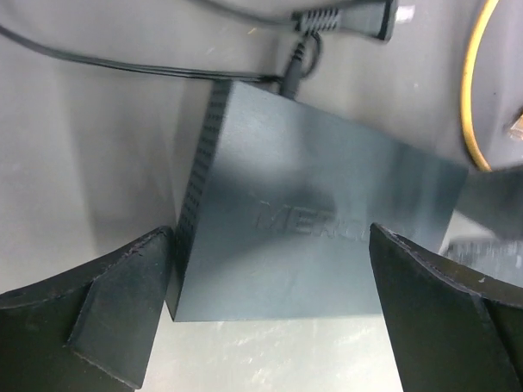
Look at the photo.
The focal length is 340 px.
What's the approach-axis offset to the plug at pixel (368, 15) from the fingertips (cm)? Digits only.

8.4

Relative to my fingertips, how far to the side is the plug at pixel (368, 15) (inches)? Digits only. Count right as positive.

1.8

